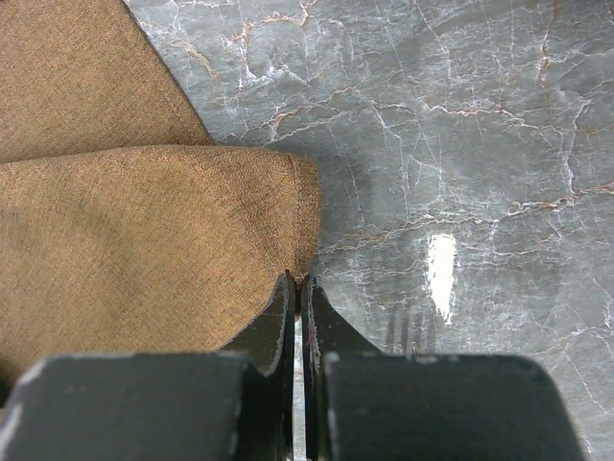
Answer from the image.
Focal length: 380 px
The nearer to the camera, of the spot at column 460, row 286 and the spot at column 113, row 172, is the spot at column 460, row 286.
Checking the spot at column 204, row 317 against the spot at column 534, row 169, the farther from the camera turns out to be the spot at column 204, row 317.
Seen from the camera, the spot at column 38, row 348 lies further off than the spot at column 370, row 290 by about 63 mm.
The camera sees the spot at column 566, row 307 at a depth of 170 mm.
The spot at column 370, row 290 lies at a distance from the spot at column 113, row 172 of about 157 mm.
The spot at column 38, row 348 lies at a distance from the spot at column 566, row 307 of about 316 mm.
